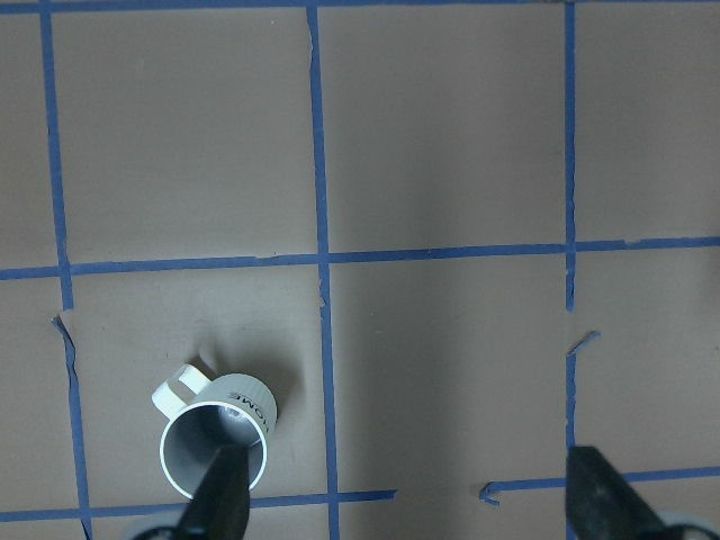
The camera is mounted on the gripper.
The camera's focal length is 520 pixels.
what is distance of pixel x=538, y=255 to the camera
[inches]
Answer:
about 20.1 inches
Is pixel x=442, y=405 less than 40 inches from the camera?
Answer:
yep
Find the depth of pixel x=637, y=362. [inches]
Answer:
about 20.6 inches
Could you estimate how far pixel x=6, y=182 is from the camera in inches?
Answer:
about 18.8 inches
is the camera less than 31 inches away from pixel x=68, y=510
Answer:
yep
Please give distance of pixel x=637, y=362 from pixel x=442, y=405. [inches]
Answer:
about 7.9 inches
